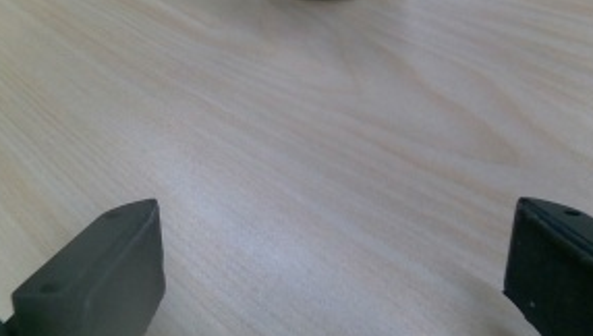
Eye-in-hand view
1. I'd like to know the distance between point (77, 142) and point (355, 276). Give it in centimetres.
11.1 centimetres
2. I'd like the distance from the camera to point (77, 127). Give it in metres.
0.167 metres
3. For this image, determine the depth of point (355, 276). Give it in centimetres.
12.1 centimetres
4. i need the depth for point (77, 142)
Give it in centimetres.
16.2 centimetres
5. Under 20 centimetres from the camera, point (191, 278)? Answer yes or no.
Yes
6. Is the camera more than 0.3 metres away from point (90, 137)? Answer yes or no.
No
